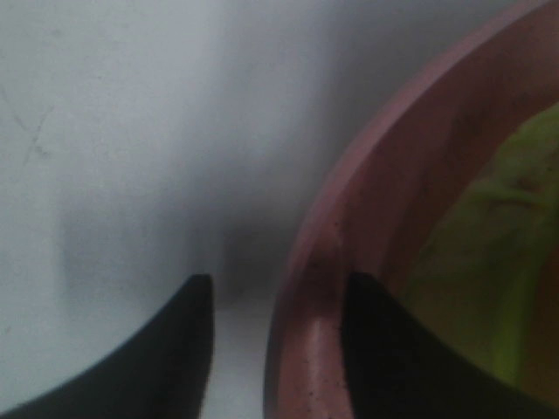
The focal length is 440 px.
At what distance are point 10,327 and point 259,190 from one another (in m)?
0.083

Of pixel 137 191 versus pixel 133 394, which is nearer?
pixel 133 394

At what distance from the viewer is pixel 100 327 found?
132mm

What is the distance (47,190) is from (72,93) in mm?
28

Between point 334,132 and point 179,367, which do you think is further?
point 334,132

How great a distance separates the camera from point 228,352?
0.139 meters

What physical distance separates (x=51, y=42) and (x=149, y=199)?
0.156 ft

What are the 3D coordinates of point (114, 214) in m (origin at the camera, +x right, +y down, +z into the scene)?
(-0.047, 0.006, 0.125)

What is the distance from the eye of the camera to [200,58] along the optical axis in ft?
0.387

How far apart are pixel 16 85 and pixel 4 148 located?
0.056 feet

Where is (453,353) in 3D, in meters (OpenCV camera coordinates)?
(0.032, 0.029, 0.080)

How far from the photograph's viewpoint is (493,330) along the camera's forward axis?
0.112 metres

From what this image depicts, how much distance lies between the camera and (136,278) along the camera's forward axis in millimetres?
130

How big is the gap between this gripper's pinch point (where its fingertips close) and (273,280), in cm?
1.5

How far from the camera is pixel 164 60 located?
117mm

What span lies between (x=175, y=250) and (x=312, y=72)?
0.065m

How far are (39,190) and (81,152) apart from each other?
16 mm

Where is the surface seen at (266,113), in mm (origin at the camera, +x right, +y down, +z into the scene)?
(-4, -23, 123)

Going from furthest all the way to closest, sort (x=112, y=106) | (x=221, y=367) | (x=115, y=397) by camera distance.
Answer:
(x=221, y=367) → (x=112, y=106) → (x=115, y=397)

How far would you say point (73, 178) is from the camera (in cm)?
12.1

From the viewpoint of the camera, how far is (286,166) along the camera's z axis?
0.418 feet

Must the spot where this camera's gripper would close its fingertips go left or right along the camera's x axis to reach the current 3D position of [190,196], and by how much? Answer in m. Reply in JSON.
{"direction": "left", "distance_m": 0.026}

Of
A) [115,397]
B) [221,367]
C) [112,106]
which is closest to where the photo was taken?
[115,397]

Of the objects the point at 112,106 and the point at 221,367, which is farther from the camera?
the point at 221,367

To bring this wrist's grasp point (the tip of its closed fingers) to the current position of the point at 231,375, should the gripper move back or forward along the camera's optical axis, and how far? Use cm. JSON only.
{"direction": "forward", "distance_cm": 2.0}

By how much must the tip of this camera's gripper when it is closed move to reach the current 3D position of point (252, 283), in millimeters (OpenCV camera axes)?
(-8, -3, 14)

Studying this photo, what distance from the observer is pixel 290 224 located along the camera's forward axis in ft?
0.431
